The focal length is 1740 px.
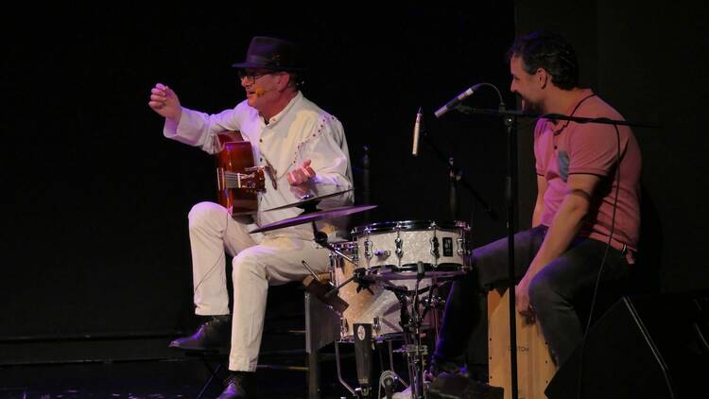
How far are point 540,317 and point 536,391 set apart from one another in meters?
0.56

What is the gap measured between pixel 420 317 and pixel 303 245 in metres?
1.85

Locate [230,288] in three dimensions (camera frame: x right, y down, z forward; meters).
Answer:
(-0.82, 0.59, 11.45)

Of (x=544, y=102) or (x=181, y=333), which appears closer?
(x=544, y=102)

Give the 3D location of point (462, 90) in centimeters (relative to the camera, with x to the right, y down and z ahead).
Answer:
(69, -69, 1107)

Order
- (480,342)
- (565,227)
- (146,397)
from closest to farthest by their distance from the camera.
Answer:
(565,227) < (146,397) < (480,342)

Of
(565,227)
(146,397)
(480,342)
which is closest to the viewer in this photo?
(565,227)

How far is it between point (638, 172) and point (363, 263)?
1.22 m

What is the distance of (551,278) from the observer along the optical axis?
6715 millimetres

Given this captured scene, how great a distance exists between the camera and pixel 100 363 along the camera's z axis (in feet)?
36.6

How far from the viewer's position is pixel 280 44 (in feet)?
31.5

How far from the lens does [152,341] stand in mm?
11234

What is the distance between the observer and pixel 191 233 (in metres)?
9.13

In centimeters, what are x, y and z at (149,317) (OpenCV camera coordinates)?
(-131, 76, 1118)

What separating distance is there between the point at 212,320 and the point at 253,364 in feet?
2.48

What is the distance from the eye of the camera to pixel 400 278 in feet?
23.8

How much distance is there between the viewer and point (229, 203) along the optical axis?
9.18 meters

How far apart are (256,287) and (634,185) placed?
2089 mm

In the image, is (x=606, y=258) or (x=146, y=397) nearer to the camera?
(x=606, y=258)

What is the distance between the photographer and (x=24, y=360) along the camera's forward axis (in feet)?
36.4

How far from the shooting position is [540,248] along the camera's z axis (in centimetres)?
723

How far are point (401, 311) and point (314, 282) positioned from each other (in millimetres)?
1224

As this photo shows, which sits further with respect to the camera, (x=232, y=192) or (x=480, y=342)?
(x=480, y=342)
